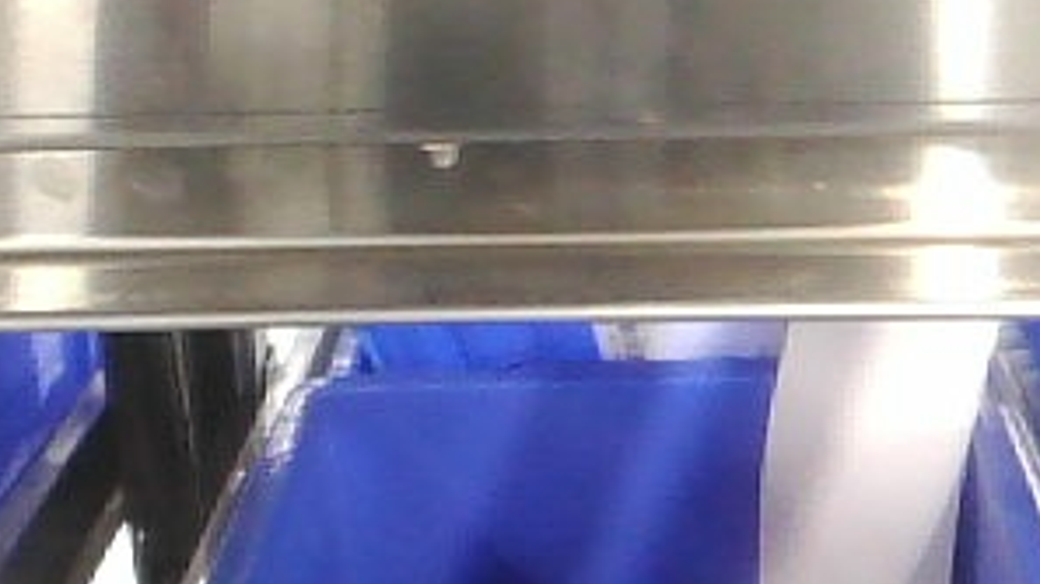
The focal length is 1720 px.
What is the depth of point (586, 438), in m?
0.878
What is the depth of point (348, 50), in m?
0.261
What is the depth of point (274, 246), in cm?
30.0
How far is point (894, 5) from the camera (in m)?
0.259
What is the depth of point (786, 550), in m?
0.882
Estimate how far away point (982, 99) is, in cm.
26.3
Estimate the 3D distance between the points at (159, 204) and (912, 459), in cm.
59.3
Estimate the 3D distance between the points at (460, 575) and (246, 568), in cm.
18.9
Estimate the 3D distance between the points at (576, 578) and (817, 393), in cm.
16.5
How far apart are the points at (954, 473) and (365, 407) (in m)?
0.296
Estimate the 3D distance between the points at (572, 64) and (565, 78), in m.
0.002
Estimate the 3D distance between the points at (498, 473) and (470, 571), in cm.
5.7
